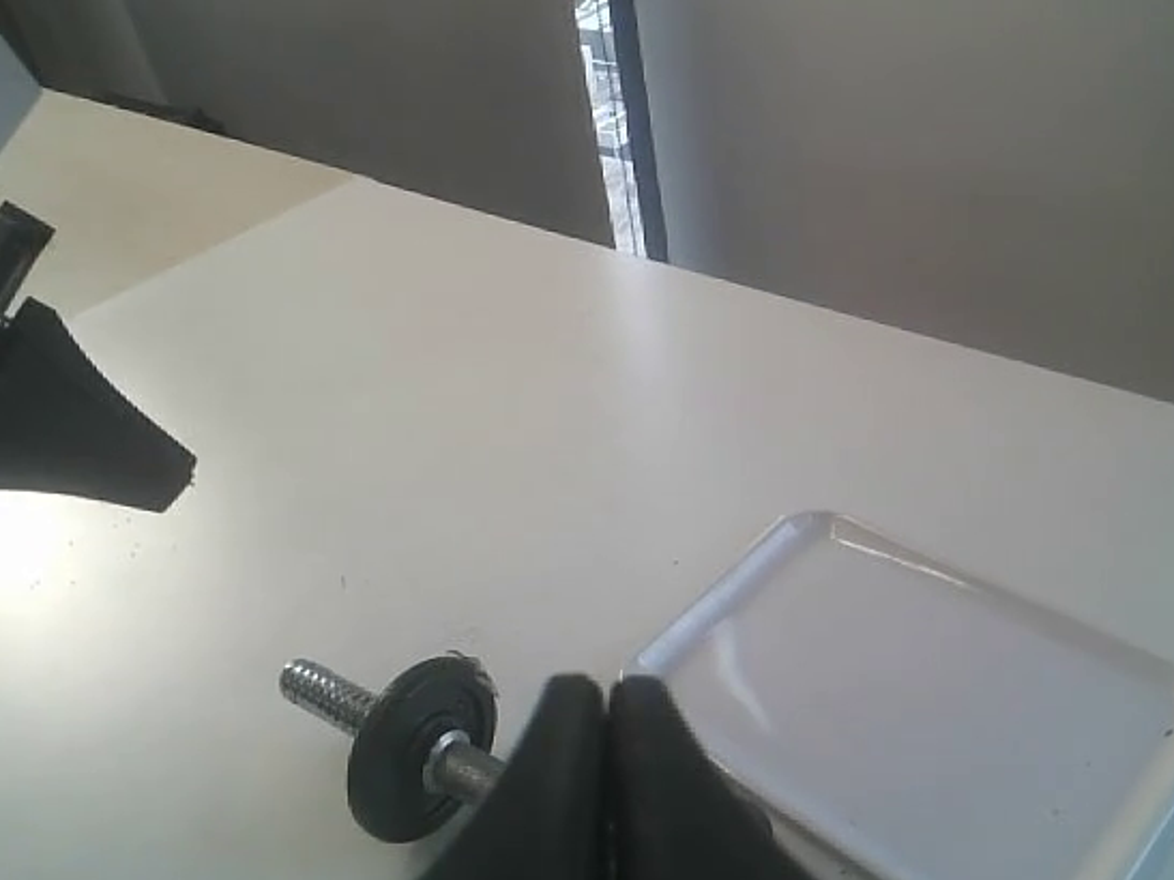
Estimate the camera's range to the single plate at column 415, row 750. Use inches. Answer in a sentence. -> From the lens, the single plate at column 415, row 750 is about 20.1 in away.
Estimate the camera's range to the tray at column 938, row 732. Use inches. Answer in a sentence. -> From the lens, the tray at column 938, row 732 is about 21.3 in away.
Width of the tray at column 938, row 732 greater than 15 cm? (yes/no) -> Yes.
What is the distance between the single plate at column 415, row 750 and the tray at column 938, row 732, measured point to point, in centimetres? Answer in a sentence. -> The 3D distance between the single plate at column 415, row 750 and the tray at column 938, row 732 comes to 26.3 cm.
